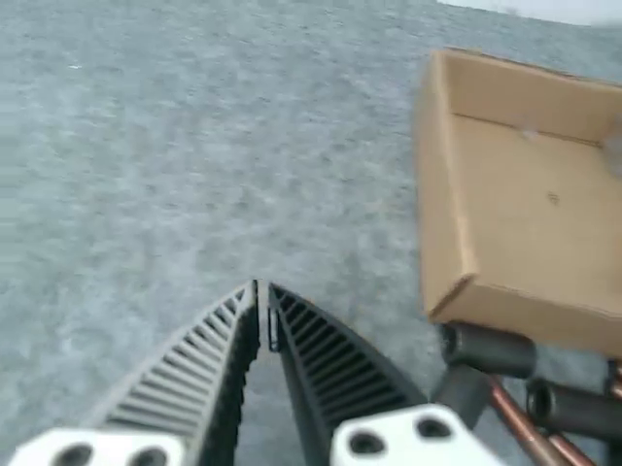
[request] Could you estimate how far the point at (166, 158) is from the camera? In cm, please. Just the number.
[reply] 20.4
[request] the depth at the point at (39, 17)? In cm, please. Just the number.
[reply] 24.5
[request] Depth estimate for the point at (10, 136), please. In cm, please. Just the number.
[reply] 20.1
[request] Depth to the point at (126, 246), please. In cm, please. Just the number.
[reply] 18.0
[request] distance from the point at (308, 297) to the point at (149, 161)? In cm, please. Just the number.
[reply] 9.7
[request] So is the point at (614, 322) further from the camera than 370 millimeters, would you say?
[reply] no
